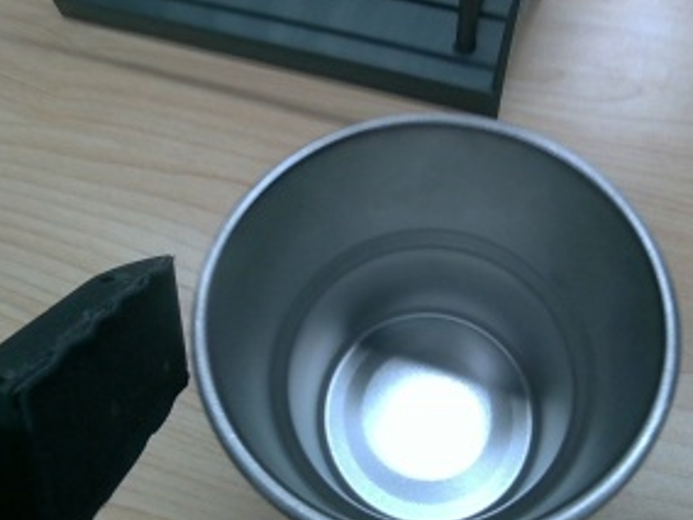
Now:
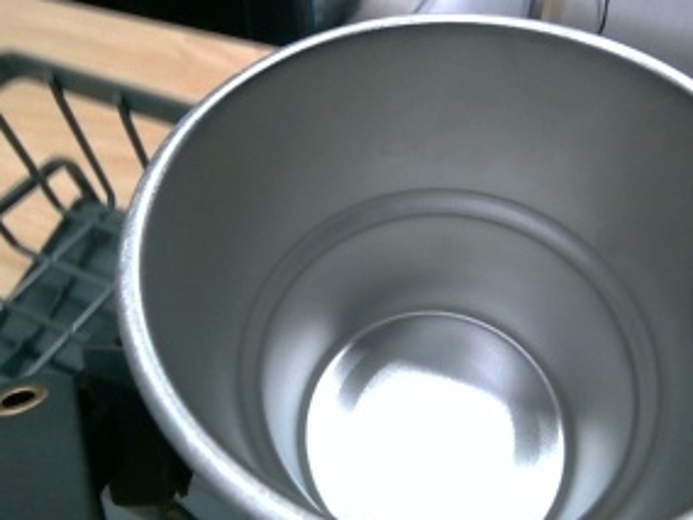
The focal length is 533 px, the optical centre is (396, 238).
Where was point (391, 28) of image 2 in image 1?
moved
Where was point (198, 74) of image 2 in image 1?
out of view
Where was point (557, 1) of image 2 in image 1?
out of view
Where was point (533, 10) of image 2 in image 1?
out of view
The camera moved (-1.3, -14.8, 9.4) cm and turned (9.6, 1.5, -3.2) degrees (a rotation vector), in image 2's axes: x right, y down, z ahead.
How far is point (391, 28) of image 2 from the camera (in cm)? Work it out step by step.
Same point in image 1: it moved, so can't triangulate
Depth ≈ 7.0 cm
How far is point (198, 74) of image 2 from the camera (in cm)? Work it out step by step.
Same point in image 1: out of view, so can't triangulate
Depth ≈ 34.7 cm
